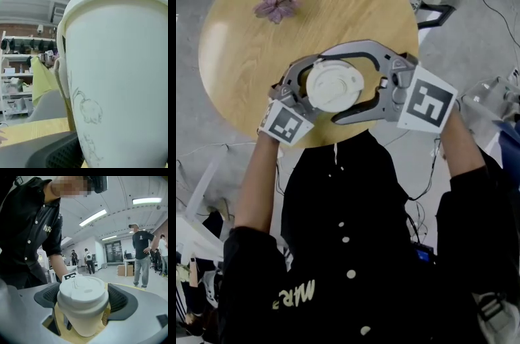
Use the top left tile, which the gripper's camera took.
What's the distance between the spot at 39,111 and the spot at 43,21, in m?
Answer:
3.31 meters
Which object lies further away from the lens, the spot at 47,109 or the spot at 62,6?
Answer:
the spot at 62,6
how far is the spot at 47,109 from the spot at 62,6 in real life
In m, please.
Answer:
2.77 meters
Need the camera-distance difference: the spot at 43,21 minus the spot at 39,111. In m, please.
Answer:
2.32 meters
